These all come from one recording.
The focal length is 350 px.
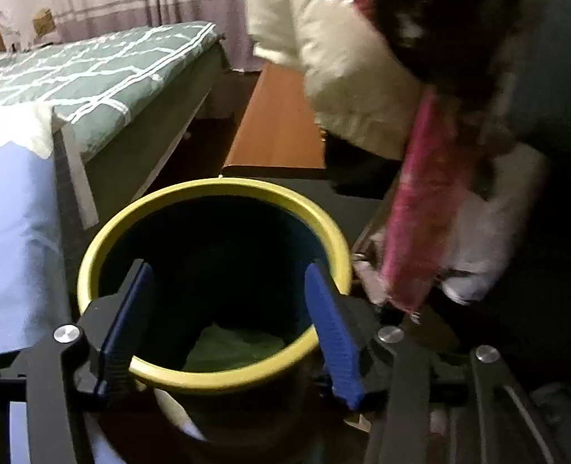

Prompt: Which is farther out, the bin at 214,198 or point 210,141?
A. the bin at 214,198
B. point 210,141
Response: B

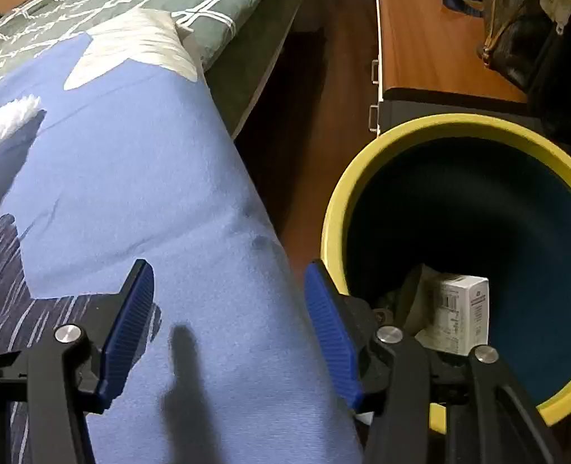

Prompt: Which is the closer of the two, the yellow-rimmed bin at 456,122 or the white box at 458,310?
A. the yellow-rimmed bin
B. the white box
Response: A

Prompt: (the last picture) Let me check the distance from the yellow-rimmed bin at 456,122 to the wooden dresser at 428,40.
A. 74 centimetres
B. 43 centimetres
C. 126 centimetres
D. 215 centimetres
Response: B

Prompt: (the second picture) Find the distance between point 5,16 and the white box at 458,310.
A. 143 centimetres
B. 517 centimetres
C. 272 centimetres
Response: C

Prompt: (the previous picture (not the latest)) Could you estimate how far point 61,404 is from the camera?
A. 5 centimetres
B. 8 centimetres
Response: A

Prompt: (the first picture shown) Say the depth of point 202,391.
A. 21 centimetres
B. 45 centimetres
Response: A

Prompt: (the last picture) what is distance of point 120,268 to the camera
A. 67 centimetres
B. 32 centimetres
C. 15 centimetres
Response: C

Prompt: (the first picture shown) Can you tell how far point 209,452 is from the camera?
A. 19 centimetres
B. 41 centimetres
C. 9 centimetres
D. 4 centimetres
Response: B

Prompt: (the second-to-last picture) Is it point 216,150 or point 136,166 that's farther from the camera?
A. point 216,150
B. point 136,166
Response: A

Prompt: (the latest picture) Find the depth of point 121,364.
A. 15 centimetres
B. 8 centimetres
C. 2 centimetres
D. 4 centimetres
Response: B

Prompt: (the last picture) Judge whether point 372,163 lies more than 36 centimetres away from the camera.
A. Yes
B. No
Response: B

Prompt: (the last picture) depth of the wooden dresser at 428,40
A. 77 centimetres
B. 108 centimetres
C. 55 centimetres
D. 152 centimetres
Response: C

